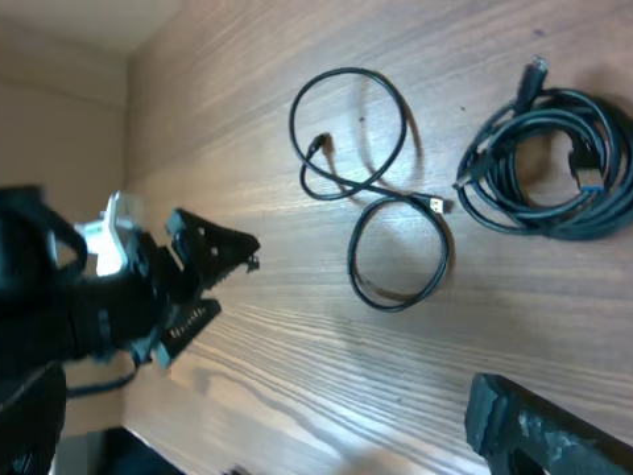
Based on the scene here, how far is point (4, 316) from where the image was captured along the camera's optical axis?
236 millimetres

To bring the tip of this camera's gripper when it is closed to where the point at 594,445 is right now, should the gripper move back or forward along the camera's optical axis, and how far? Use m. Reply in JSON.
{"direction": "back", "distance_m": 0.026}

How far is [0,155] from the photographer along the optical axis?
727 mm

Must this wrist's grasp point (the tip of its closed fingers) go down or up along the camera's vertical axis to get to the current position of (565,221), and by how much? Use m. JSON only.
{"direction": "up", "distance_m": 0.046}

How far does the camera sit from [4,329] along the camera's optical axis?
23.3 cm

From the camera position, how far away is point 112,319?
0.922 ft

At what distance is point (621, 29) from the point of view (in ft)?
1.00

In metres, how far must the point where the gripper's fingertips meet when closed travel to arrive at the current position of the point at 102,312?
0.23

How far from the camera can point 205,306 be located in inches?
16.02

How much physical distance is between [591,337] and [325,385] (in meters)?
0.26

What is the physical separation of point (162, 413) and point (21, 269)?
59.3 cm

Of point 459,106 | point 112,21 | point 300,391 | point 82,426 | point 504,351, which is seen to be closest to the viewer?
point 504,351

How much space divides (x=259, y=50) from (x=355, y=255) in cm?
32.2

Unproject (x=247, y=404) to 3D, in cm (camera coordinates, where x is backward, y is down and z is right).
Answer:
(-57.1, 22.6, -9.4)

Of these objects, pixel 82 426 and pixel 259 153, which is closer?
pixel 259 153

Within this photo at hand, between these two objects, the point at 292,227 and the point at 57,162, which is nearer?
the point at 292,227

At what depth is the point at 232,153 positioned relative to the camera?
612 millimetres

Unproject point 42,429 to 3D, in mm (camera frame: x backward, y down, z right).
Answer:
(-81, 39, -55)

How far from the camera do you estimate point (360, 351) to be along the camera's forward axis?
0.45m

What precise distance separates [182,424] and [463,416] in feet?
1.63

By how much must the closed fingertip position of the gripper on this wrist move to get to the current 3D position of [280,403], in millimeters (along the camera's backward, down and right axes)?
(-433, 170, -36)

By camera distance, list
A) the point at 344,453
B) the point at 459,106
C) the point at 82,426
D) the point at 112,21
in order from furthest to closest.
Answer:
the point at 82,426 > the point at 112,21 > the point at 344,453 > the point at 459,106

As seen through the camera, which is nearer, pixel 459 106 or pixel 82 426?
pixel 459 106

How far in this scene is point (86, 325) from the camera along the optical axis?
267mm

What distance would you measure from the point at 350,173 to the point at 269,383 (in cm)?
28.1

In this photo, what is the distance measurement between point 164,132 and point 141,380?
47.7 centimetres

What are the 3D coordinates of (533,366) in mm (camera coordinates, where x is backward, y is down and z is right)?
(-336, 96, 161)
